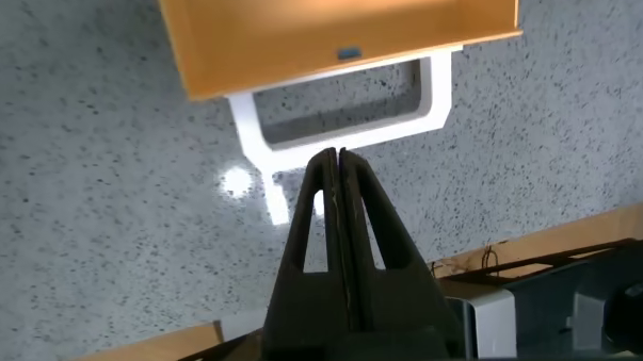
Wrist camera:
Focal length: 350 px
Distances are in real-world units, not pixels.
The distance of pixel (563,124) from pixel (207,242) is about 32.3 cm.
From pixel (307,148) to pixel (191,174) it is 8.9 cm.
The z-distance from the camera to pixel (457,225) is 32.1 cm.
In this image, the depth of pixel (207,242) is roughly 26.8 cm.
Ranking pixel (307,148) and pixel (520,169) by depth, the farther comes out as pixel (520,169).
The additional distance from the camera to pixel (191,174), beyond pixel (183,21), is 5.1 cm.
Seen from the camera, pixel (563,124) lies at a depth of 31.1 cm.
